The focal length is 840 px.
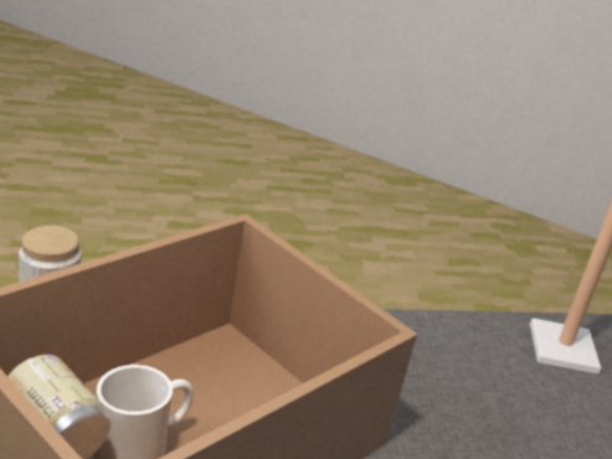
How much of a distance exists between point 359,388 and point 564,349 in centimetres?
46.5

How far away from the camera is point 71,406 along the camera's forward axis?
833mm

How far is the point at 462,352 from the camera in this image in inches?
47.70

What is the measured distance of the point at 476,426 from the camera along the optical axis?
1079mm

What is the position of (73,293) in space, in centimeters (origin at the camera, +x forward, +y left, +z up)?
(95.5, 25.5, -7.1)

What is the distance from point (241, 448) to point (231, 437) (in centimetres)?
2.8

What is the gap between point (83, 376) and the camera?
3.378ft

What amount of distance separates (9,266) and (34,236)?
1518 mm

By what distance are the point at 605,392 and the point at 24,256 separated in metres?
0.809

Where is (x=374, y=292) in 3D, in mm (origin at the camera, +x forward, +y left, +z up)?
(2687, -219, -201)

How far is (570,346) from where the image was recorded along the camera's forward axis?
1.242 meters

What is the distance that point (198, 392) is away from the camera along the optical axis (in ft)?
3.451

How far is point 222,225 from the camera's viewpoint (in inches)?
42.49

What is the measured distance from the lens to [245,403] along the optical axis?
1047 millimetres
